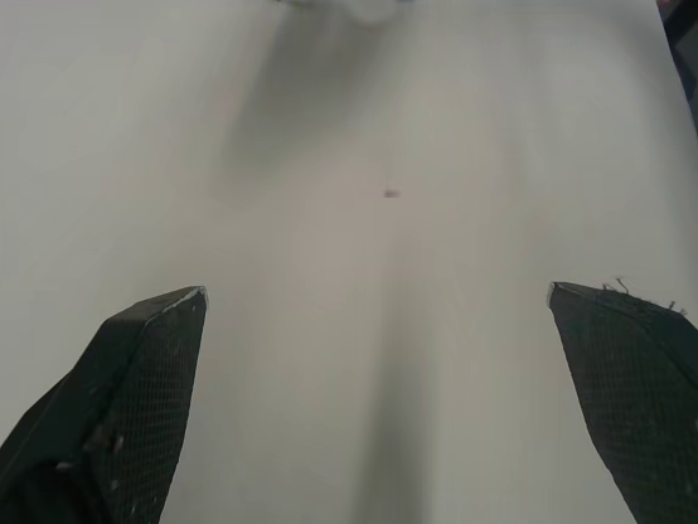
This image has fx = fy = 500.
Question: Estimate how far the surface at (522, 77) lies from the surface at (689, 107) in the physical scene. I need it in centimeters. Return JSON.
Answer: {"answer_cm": 11.9}

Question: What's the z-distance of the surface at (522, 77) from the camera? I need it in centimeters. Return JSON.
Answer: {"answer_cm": 27.3}

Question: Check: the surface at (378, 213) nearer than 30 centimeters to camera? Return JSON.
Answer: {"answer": true}

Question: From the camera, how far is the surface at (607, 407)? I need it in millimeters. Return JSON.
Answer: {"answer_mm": 80}

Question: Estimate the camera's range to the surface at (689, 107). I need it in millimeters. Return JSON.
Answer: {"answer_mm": 305}

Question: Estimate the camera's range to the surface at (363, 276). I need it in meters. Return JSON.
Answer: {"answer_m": 0.176}

